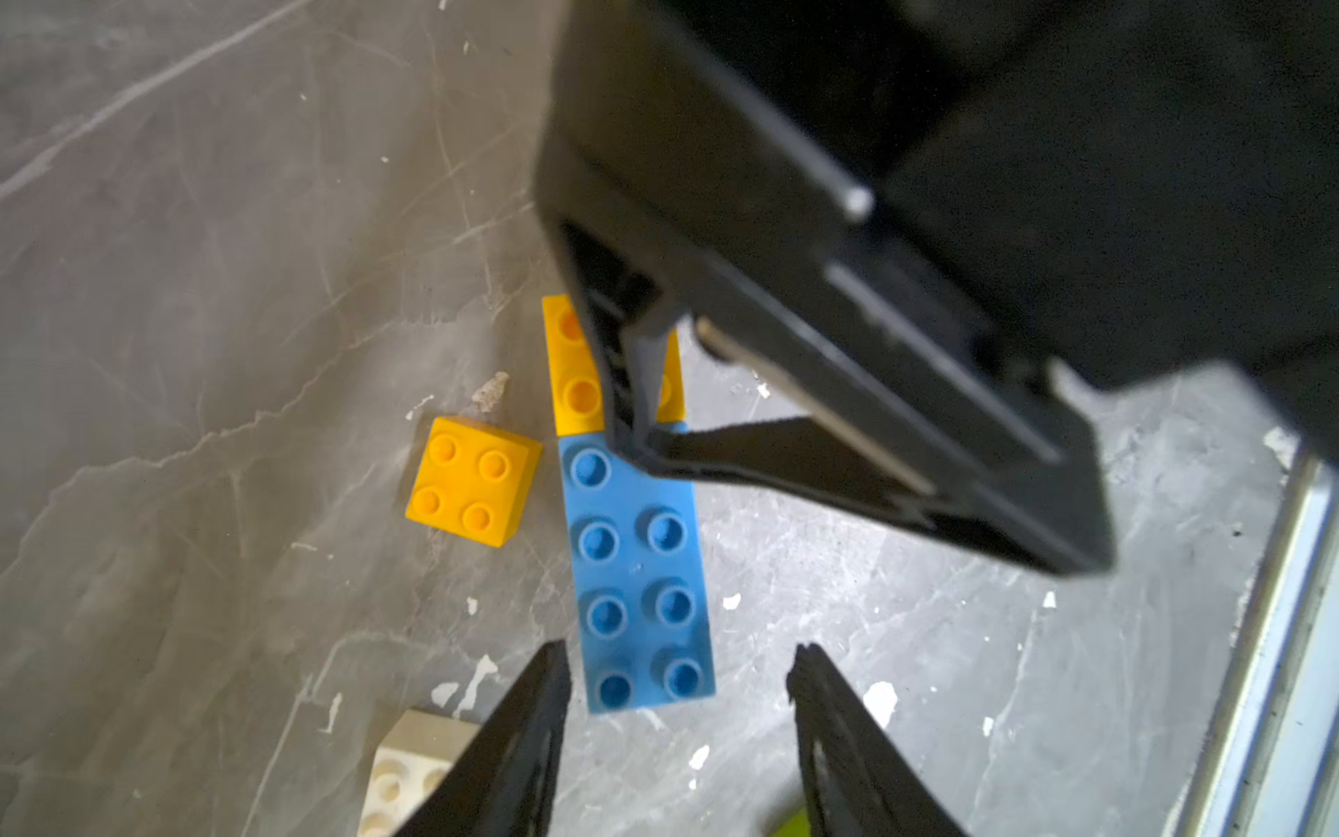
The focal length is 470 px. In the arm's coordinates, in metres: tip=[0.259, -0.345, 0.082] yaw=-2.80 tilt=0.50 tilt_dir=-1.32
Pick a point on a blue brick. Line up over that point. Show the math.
Blue brick: pixel (639, 579)
Going straight down, the gripper lands at: (661, 562)
Error right in the image ≈ -0.007 m
Error up in the image ≈ 0.013 m, ignoring height (the point only appears below the landing spot because of the viewpoint)
Image right, in the arm's axes = (cos(yaw), sin(yaw)) = (cos(-2.80), sin(-2.80)) = (-0.942, -0.335)
Image up, in the arm's axes = (-sin(yaw), cos(yaw)) = (0.335, -0.942)
Move = error right * image right + error up * image up = -0.007 * (-0.942, -0.335) + 0.013 * (0.335, -0.942) = (0.011, -0.010) m
New position = tip + move = (0.259, -0.345) + (0.011, -0.010) = (0.270, -0.355) m
Distance to move = sqrt(0.011^2 + (-0.010)^2) = 0.015 m
Lined up to begin with (within 0.02 m)? 0.015 < 0.02, so yes
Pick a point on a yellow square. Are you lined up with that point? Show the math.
Yellow square: pixel (476, 472)
Going straight down, the gripper lands at: (661, 562)
Error right in the image ≈ -0.059 m
Error up in the image ≈ 0.033 m
Image right, in the arm's axes = (cos(yaw), sin(yaw)) = (cos(-2.80), sin(-2.80)) = (-0.942, -0.335)
Image up, in the arm's axes = (-sin(yaw), cos(yaw)) = (0.335, -0.942)
Move = error right * image right + error up * image up = -0.059 * (-0.942, -0.335) + 0.033 * (0.335, -0.942) = (0.067, -0.011) m
New position = tip + move = (0.259, -0.345) + (0.067, -0.011) = (0.326, -0.356) m
Distance to move = sqrt(0.067^2 + (-0.011)^2) = 0.068 m
Lined up (within 0.02 m)? 0.068 >= 0.02, so no
